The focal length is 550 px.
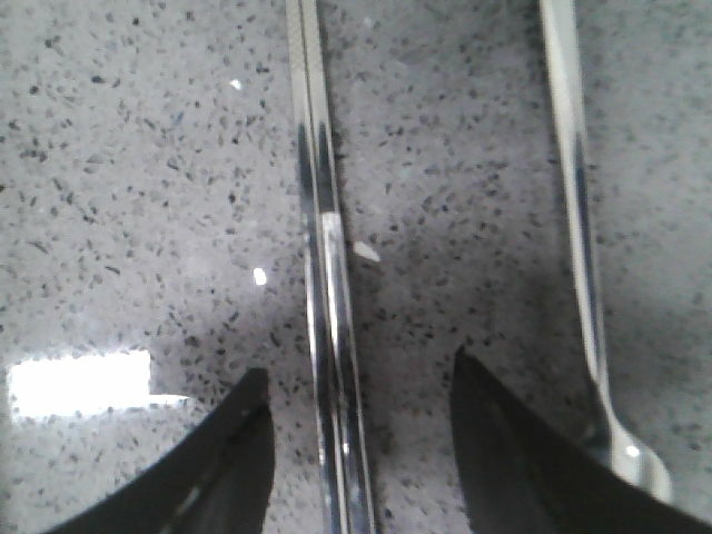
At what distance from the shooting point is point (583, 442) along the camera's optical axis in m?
0.145

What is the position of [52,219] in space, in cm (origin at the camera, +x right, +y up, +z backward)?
(-7.5, 0.9, -13.8)

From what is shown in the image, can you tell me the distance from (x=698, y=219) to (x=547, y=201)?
4.0 centimetres

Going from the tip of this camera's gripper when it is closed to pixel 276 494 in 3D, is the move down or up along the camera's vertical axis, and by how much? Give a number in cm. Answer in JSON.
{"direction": "down", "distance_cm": 3.1}

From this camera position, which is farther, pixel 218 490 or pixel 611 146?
pixel 611 146

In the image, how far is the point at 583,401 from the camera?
5.74 inches

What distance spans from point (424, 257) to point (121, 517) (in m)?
0.095

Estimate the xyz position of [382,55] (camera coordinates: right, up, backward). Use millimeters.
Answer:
(8, 51, -140)

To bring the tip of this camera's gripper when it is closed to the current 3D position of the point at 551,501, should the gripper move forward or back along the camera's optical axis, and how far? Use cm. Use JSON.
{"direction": "back", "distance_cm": 5.0}

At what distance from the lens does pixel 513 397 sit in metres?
0.095

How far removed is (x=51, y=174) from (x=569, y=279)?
134 mm

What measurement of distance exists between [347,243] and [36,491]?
102 millimetres

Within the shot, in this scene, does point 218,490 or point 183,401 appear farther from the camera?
point 183,401

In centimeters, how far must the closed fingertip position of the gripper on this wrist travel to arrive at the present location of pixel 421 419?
3.4

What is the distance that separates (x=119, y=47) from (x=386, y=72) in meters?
0.067

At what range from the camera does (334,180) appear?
0.139m

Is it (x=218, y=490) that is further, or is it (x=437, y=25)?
(x=437, y=25)

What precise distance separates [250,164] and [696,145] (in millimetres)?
116

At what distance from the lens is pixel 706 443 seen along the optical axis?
5.83 inches

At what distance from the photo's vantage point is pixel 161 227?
139 millimetres

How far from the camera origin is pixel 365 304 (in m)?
0.142

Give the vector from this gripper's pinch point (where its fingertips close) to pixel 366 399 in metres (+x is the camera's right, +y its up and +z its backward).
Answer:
(0.001, -0.006, -0.027)

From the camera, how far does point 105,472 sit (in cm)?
14.2

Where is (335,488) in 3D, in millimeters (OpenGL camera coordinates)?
(-4, -61, -142)

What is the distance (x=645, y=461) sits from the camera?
14.3 cm
